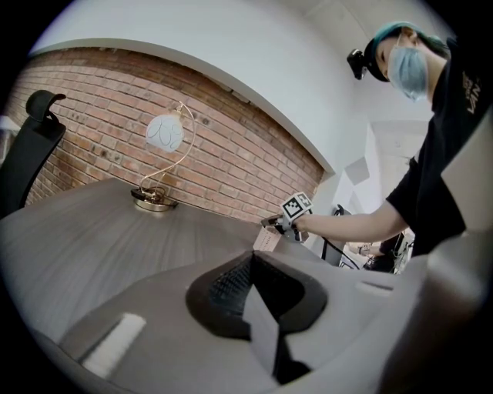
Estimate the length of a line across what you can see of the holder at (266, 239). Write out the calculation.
True span ≈ 8.4 cm
Edge pixels: (257, 236), (276, 245)
Apparent span = √((276 − 257)² + (245 − 236)²) = 21 px
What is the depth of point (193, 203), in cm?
59.8
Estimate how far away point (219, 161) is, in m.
0.606
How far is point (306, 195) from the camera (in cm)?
96.8
